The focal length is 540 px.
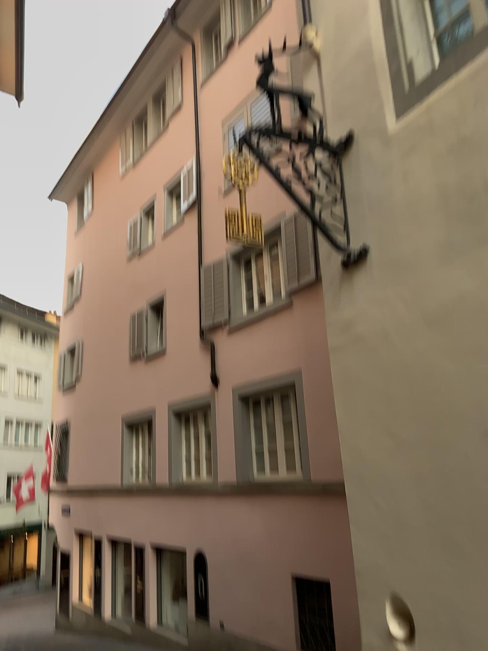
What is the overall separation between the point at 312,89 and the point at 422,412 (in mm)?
2650

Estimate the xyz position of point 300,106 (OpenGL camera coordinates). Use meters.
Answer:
(0.40, 1.57, -3.94)

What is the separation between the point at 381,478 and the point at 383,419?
0.37 metres

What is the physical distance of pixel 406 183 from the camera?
11.1 feet

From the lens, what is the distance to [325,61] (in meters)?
4.27

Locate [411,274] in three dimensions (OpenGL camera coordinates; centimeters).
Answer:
(102, 30, -331)

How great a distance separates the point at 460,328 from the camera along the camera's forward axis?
9.73 ft

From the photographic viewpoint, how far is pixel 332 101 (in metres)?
4.14

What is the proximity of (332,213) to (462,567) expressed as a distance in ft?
8.10

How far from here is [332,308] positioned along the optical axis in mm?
4027

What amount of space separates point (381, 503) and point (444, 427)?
2.44ft

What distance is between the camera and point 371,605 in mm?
3457

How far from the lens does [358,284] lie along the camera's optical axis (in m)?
3.79

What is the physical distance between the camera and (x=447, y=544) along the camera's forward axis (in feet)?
9.66

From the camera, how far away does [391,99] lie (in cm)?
358

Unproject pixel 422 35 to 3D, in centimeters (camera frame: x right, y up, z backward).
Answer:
(118, 192, -363)
